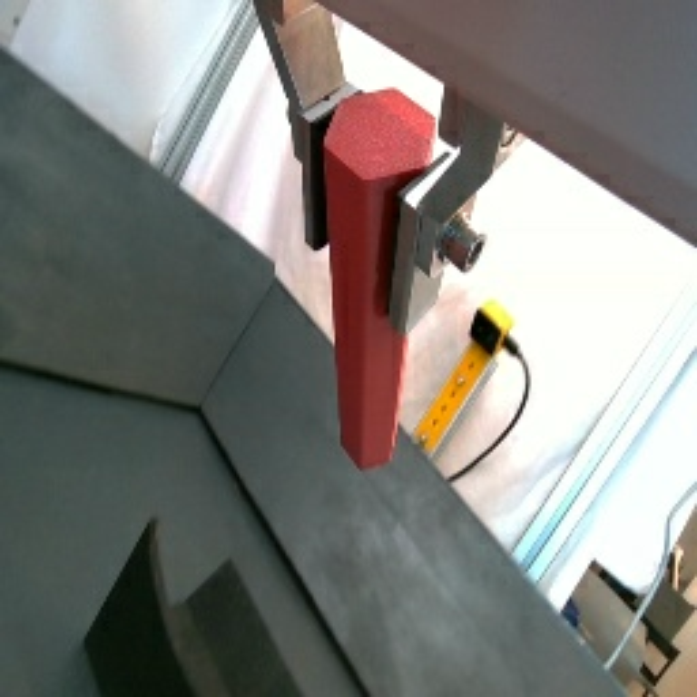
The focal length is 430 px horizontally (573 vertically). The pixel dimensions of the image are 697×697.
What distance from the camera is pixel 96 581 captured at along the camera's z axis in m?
0.289

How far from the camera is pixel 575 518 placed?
20.25 inches

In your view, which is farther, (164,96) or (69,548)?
(164,96)

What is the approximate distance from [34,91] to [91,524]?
11.95 inches

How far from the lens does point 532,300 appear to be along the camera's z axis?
610 mm

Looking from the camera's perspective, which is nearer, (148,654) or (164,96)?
(148,654)

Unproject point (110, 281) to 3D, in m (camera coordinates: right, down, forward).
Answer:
(-0.242, -0.055, 0.446)

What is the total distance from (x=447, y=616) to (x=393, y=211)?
0.406m

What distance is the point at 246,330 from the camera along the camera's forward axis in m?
0.632

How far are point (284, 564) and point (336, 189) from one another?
0.398 m

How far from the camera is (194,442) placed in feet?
1.647

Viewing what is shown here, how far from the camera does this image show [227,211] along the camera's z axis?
0.904 meters

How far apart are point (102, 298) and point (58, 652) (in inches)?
10.69

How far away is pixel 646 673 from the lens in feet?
10.674

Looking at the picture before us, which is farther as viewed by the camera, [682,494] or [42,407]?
[682,494]

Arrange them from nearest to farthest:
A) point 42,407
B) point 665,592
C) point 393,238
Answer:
point 393,238, point 42,407, point 665,592

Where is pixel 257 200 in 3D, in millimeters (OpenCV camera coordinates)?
(-170, -232, 870)

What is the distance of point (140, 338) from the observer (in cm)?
47.5

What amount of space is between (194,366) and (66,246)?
181 mm

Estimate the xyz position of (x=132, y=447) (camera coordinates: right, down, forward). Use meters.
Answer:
(-0.203, 0.071, 0.414)

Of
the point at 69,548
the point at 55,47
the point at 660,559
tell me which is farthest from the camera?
the point at 55,47

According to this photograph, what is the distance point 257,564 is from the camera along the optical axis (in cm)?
42.8

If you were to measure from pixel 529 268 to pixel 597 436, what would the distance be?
198mm
